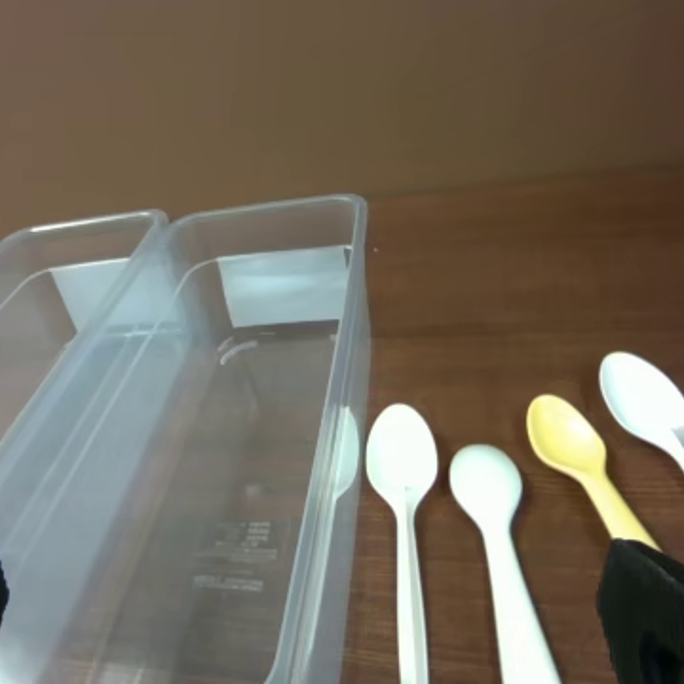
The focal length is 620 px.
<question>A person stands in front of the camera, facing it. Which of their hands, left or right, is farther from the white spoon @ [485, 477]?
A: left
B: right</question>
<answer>B: right</answer>
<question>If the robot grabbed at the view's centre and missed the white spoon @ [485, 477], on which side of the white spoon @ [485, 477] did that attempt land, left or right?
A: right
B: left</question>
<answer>B: left</answer>
